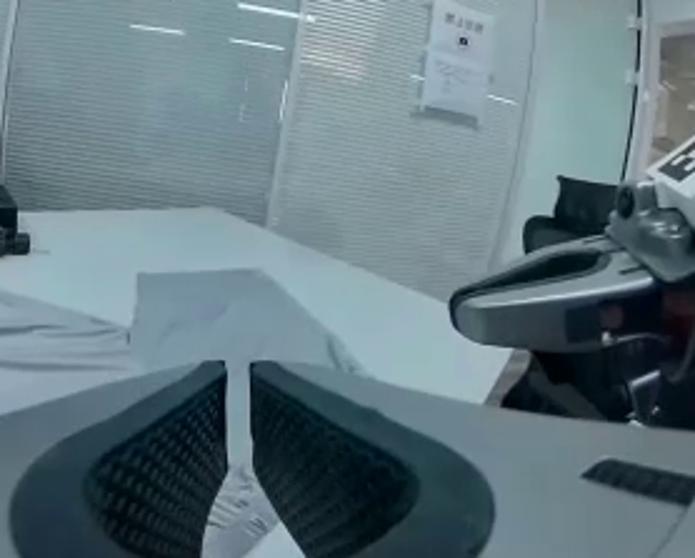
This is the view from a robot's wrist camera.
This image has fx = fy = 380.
Question: For this photo, is point <576, 268> or point <208, 266> closer to the camera?
Answer: Closer: point <576, 268>

Question: Tell me which of point <118, 146> and point <456, 56> sits nearer to the lens.
Answer: Point <118, 146> is nearer the lens.

Question: Is point <571, 213> or is point <361, 391> the farther one from the camera?
Answer: point <571, 213>

Question: Please compute the straight-line distance between point <361, 391> and point <576, 268>.
Answer: Roughly 7.5 inches.

Question: How far away does point <531, 203> sit from the point where this was shot?
Answer: Approximately 72.7 inches.

